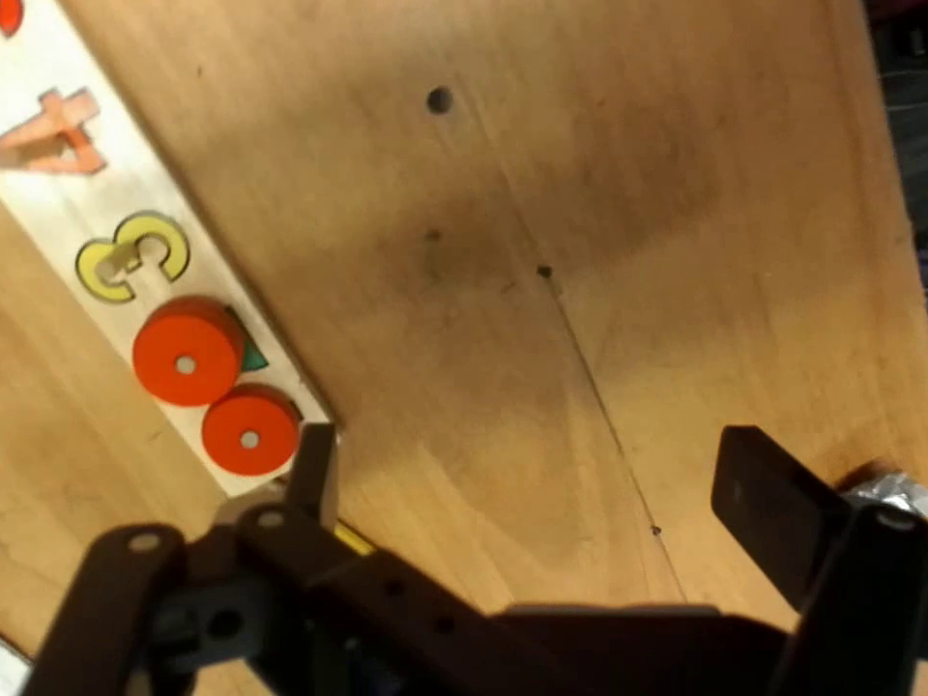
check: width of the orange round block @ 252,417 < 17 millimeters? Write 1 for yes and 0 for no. 0
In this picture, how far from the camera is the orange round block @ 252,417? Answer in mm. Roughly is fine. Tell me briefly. 267 millimeters, roughly.
